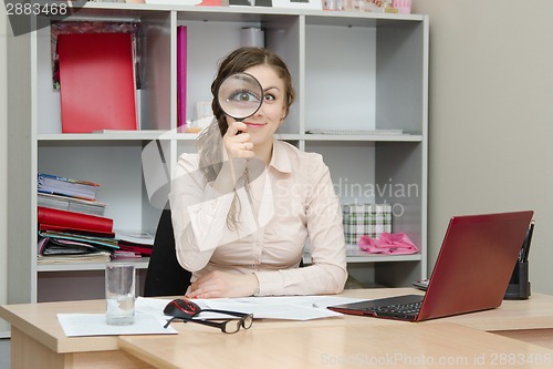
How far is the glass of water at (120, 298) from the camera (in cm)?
158.0
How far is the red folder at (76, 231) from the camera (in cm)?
312.3
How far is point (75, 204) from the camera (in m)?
3.15
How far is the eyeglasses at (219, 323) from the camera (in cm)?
157.2
